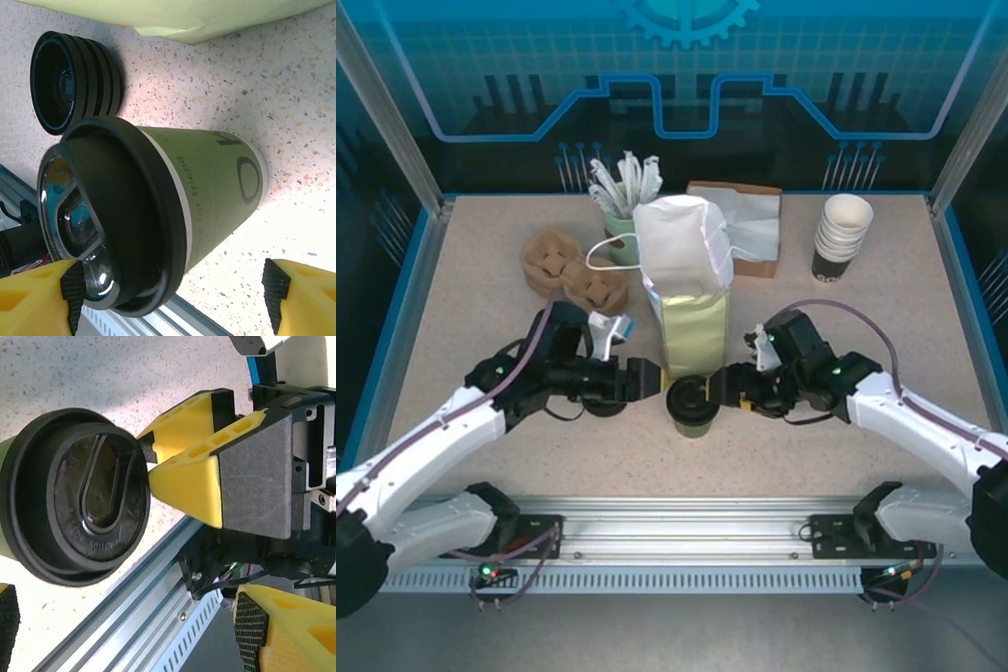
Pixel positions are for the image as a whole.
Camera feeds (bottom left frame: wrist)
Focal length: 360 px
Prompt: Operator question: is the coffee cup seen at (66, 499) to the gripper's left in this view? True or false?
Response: True.

